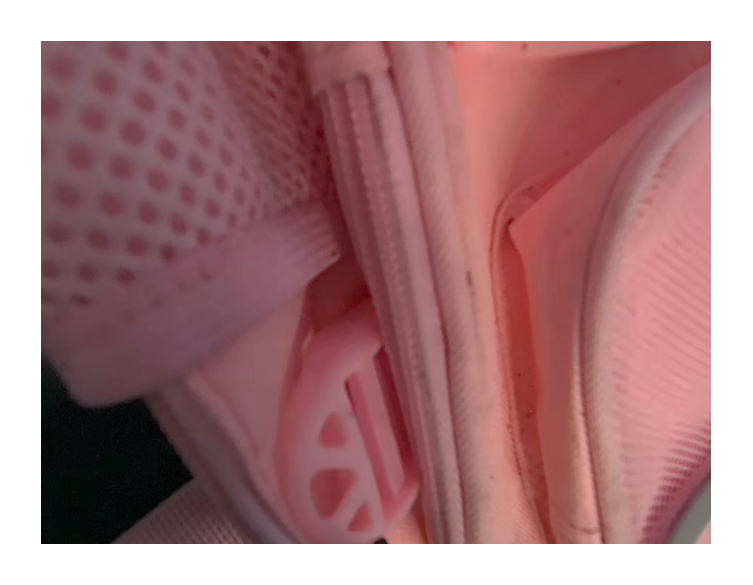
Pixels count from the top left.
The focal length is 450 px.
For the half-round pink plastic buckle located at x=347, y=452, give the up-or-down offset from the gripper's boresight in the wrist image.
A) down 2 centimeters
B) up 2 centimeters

B

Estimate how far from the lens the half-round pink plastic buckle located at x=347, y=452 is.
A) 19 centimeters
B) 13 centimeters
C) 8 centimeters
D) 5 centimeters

C

